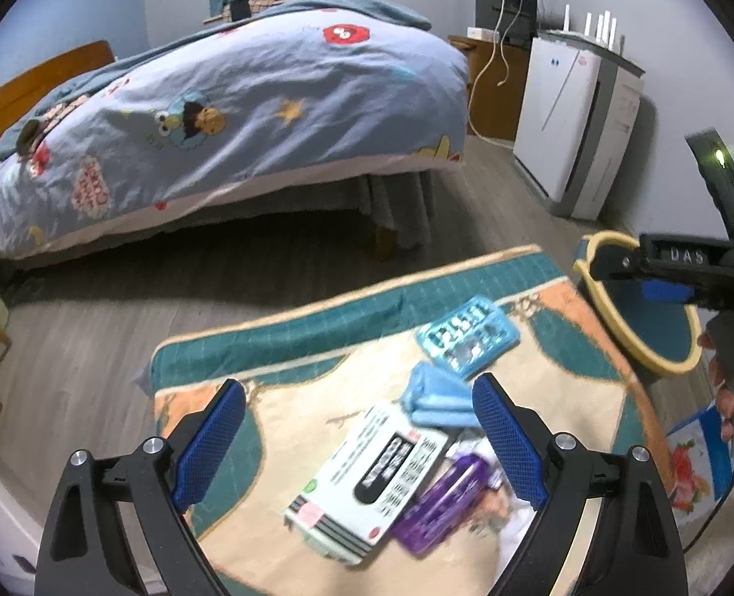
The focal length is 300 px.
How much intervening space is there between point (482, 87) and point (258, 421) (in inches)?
57.16

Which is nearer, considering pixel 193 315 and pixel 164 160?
pixel 164 160

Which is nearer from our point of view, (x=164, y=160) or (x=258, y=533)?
(x=258, y=533)

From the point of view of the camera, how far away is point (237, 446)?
0.230 meters

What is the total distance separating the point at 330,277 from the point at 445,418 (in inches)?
19.25

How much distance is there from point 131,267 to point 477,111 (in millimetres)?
1506

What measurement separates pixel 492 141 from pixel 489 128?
0.066 meters

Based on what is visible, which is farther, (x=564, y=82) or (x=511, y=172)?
(x=511, y=172)

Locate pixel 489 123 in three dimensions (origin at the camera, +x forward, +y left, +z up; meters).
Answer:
(1.181, -0.584, 0.825)

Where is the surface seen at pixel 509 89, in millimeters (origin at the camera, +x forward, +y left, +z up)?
(1012, -643, 929)

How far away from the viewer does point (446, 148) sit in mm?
401

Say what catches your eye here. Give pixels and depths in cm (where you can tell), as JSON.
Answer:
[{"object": "blurred white box", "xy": [368, 481], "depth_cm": 20.0}, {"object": "rug", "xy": [311, 328], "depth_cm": 29.7}, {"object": "bin", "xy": [657, 318]}]

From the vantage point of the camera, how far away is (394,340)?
30.1 cm

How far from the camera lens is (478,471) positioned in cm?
19.3

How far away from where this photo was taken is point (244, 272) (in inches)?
26.86

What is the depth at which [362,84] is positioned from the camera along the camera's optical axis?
0.363 metres

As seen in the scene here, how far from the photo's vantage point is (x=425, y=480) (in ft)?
0.691

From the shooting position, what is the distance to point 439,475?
0.712ft
